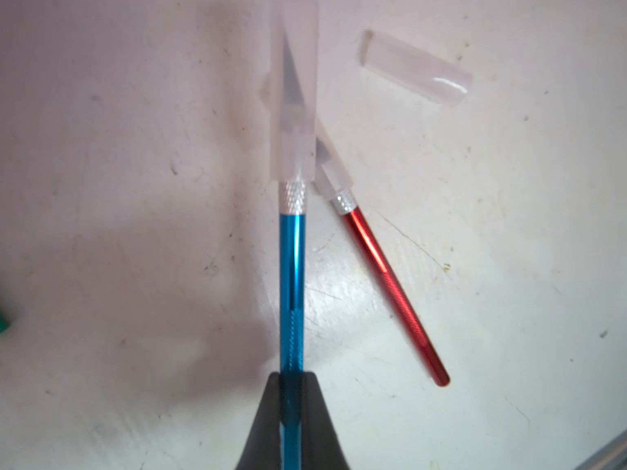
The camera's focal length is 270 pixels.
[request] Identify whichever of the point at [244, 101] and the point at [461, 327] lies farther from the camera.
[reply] The more distant is the point at [461, 327].
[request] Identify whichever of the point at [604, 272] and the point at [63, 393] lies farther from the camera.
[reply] The more distant is the point at [604, 272].
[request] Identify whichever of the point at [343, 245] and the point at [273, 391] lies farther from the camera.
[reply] The more distant is the point at [343, 245].
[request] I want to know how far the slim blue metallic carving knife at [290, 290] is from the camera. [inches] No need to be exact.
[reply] The depth is 3 in.
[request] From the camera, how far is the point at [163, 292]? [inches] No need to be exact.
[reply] Roughly 4 in.
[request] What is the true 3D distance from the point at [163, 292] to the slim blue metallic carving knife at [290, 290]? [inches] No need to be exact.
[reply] Estimated: 2 in.
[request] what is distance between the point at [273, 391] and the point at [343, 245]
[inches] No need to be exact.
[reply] Straight line: 2 in.
